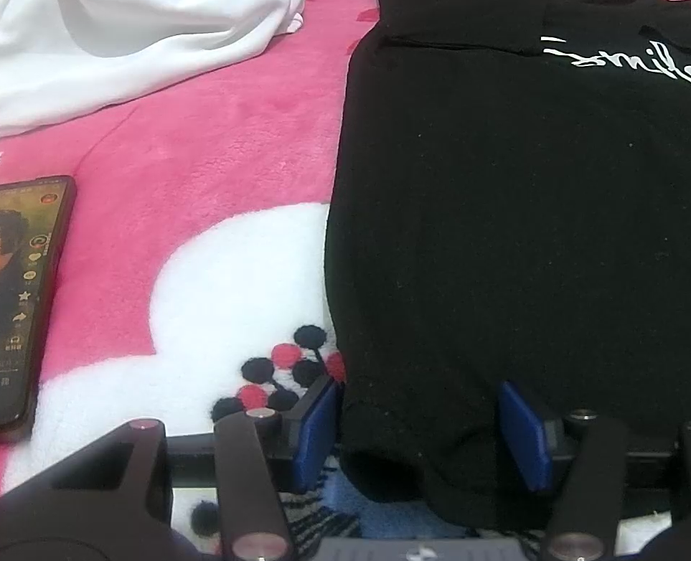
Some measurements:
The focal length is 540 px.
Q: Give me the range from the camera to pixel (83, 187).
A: 24.9 centimetres
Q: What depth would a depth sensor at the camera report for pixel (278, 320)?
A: 18.1 centimetres
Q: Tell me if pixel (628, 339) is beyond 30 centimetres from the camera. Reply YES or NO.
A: NO
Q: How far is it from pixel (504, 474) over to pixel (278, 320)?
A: 9.0 centimetres
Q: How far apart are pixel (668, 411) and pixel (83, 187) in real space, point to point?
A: 27.3 centimetres
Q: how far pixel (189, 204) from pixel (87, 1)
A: 23.1 centimetres
